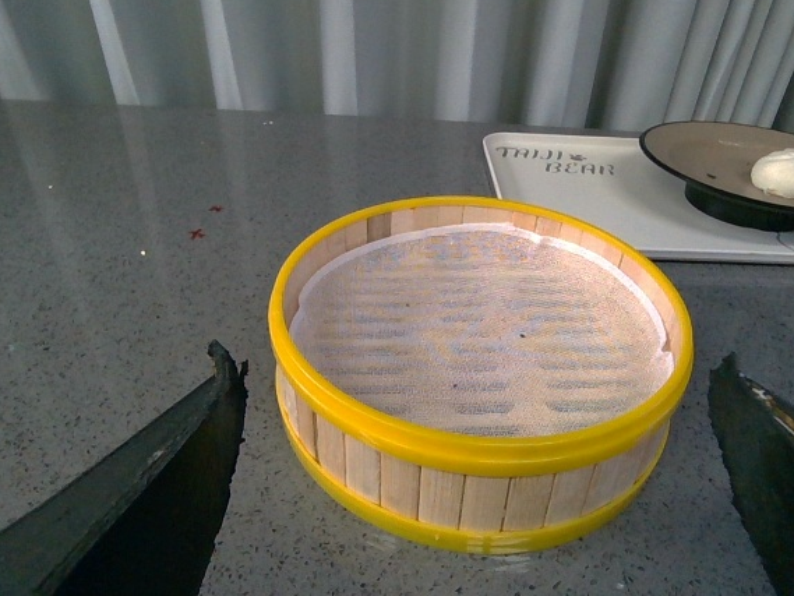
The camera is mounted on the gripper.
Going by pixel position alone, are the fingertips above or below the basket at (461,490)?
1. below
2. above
2. above
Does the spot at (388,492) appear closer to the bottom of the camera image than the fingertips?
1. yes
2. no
1. yes
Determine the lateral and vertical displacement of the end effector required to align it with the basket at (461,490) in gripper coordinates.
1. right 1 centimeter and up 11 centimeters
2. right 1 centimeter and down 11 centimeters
2. right 1 centimeter and down 11 centimeters
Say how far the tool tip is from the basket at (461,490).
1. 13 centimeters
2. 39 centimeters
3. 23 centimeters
1. 13 centimeters
